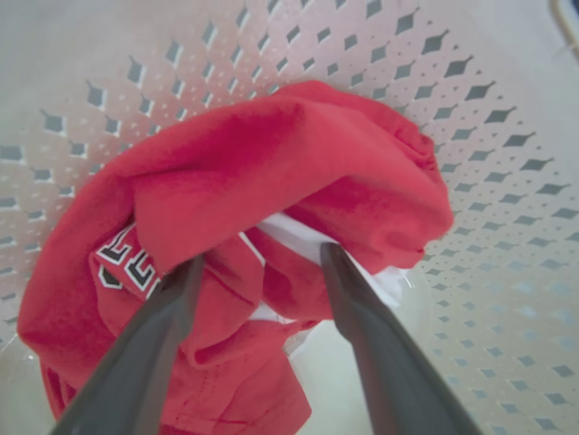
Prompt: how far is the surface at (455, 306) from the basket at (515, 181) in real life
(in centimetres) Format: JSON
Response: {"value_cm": 7.6}

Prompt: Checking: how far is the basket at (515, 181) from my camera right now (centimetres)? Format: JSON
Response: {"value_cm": 10.7}

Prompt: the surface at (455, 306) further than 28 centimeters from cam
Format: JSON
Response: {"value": false}

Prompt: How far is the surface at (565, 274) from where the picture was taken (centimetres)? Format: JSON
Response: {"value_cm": 11.2}

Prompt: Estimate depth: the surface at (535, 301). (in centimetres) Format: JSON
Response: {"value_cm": 12.5}

